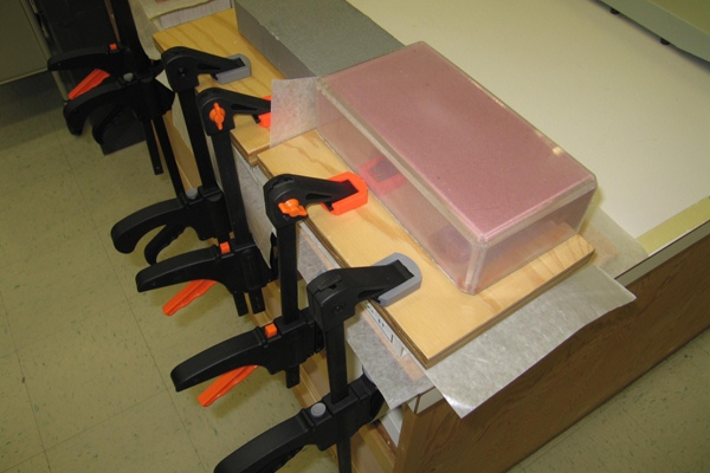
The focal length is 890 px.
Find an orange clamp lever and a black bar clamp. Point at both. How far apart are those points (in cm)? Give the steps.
Orange clamp lever: at (231, 377), depth ≈ 101.2 cm
Black bar clamp: at (242, 244), depth ≈ 114.0 cm
Gap in the image plane ≈ 15.1 cm
Depth gap = 114.0 − 101.2 = 12.8 cm
Distance = √(gap in the image plane² + depth gap²) = √(15.1² + 12.8²) = 19.8 cm
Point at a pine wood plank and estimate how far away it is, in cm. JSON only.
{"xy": [437, 293], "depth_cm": 89.9}
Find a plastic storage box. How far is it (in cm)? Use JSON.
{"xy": [453, 164], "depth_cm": 90.3}
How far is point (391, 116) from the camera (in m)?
0.951
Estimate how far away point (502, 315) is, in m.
0.893
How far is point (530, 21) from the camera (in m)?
1.255
